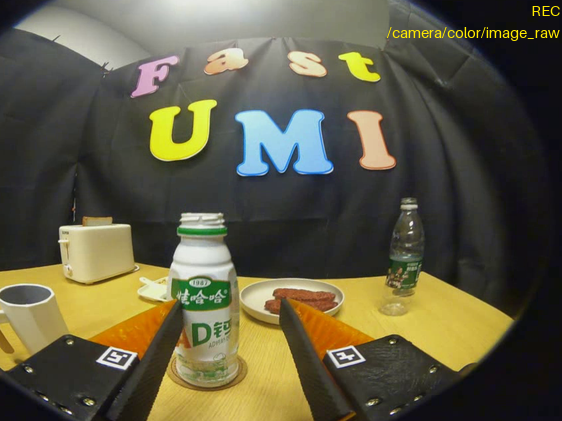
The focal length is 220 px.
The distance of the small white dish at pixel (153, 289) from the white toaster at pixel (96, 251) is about 24.1 centimetres.
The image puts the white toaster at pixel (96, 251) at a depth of 43.6 centimetres.
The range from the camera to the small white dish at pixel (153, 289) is 40.0 centimetres.
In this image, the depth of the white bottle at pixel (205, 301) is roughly 13.1 centimetres.
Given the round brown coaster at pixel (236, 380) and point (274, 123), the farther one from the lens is point (274, 123).
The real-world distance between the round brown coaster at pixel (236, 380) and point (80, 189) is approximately 132.8 centimetres.
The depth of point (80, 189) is 84.6 centimetres.
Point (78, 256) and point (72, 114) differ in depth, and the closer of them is point (78, 256).
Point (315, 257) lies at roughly 78.9 centimetres from the camera.
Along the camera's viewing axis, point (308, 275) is 79.0 centimetres out.
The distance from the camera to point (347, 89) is 81.2 centimetres.
